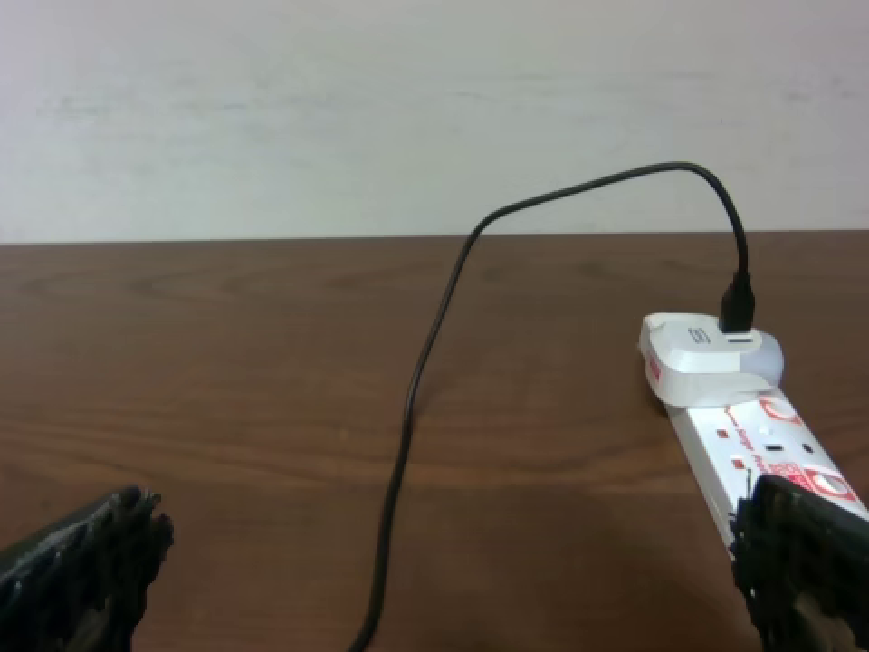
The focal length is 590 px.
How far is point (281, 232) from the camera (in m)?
0.630
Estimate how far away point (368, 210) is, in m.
0.612
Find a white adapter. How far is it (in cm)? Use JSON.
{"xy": [708, 368], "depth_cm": 32.2}
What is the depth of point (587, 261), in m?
0.539
